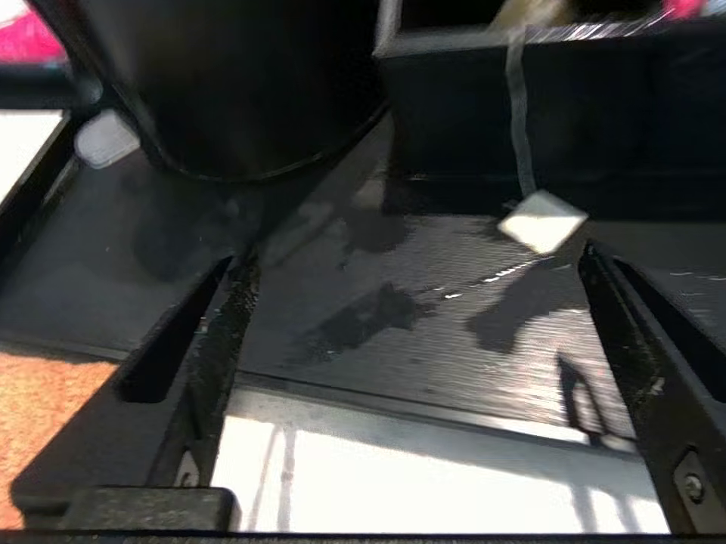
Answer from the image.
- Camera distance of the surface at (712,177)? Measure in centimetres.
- Roughly 16.8 centimetres
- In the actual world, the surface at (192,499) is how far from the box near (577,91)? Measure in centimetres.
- Roughly 15.2 centimetres
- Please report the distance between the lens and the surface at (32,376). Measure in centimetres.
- Roughly 20.9 centimetres
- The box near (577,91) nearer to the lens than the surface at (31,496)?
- No
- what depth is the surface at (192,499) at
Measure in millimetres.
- Roughly 61 millimetres
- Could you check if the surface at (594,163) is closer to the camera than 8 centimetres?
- No
